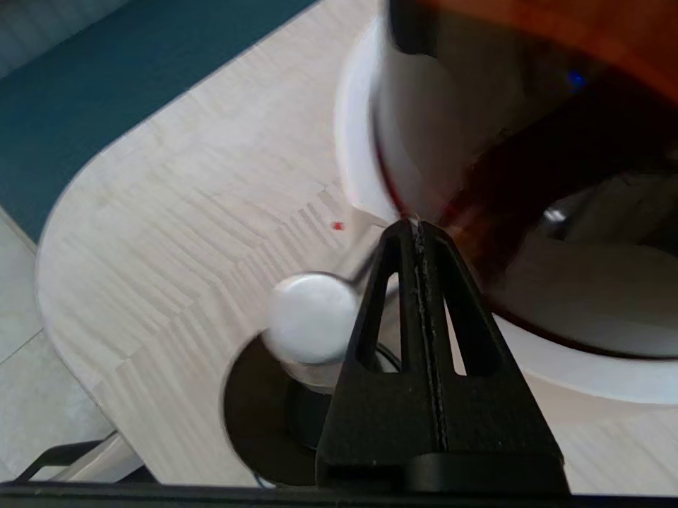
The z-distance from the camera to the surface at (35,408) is 44.7 inches.
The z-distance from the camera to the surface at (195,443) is 13.9 inches.
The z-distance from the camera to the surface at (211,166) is 17.7 inches.
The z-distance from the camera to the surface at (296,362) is 4.4 inches.
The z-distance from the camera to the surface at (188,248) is 16.4 inches.
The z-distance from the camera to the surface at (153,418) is 14.2 inches.
